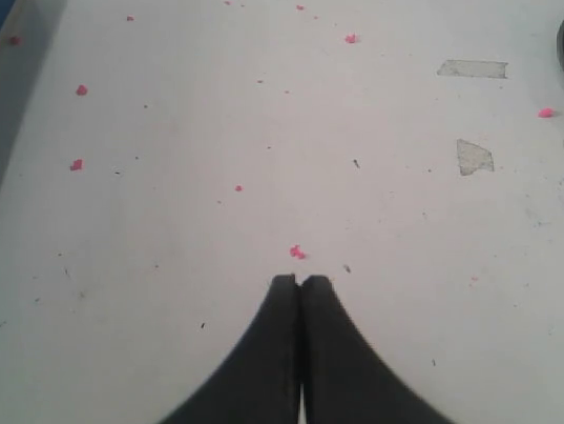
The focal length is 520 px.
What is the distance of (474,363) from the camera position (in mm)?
224

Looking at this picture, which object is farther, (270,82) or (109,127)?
(270,82)

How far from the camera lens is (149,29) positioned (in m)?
0.393

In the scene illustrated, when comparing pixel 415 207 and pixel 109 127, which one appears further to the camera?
pixel 109 127

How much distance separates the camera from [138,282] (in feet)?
0.821

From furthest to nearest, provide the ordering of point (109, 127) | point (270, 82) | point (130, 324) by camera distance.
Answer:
1. point (270, 82)
2. point (109, 127)
3. point (130, 324)

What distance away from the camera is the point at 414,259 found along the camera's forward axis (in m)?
0.257

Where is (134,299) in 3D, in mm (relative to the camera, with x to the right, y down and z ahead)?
(-68, 40, 245)

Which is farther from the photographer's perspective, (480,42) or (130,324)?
(480,42)

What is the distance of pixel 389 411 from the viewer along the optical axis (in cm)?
6.9

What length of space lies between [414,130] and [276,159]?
0.291ft

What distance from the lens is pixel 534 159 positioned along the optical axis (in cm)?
30.0

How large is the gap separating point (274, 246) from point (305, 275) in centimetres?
2.2

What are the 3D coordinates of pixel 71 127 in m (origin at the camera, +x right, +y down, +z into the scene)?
(-0.129, -0.052, 0.320)

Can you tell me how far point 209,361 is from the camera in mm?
226

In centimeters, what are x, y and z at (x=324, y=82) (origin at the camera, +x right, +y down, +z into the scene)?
(2.9, -8.9, 35.0)

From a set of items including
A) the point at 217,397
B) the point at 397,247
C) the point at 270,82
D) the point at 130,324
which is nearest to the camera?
the point at 217,397

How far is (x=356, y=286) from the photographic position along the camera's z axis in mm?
247

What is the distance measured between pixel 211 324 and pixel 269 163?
0.339 ft

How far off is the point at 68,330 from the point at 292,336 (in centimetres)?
17.6

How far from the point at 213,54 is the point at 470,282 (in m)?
0.238

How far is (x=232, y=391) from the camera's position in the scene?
0.075 metres

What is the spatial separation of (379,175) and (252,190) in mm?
73
